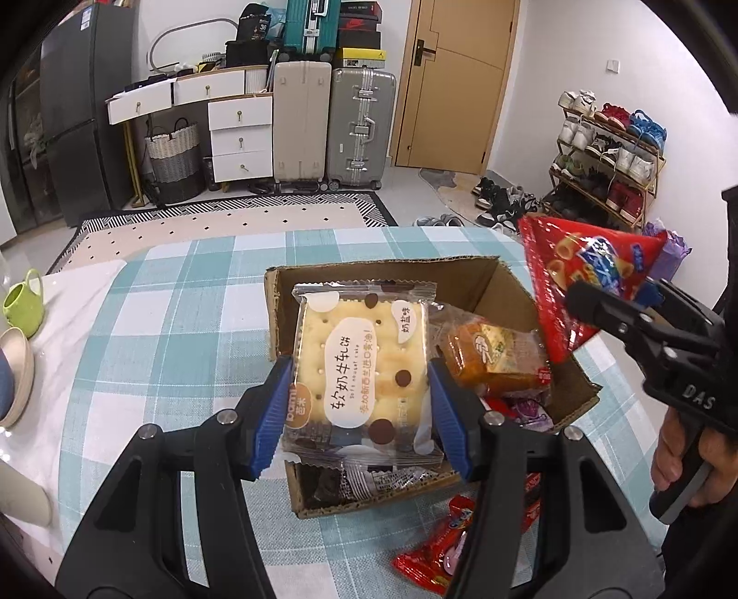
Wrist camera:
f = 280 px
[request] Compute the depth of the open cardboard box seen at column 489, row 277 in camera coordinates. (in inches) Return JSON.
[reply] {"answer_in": 10.0}
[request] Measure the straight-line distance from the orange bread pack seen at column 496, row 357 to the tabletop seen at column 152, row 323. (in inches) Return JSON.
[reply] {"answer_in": 13.6}
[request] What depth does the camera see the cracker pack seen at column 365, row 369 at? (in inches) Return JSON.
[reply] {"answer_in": 4.5}
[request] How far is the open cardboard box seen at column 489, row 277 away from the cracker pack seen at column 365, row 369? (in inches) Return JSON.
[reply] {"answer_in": 7.5}
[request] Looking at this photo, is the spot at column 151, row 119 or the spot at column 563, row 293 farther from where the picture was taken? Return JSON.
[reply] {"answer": "spot at column 151, row 119"}
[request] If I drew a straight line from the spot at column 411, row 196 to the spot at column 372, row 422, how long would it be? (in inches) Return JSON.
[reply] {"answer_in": 69.4}
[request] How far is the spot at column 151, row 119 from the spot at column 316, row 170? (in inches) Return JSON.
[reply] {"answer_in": 48.7}
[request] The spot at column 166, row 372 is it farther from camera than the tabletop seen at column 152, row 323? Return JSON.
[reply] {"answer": false}
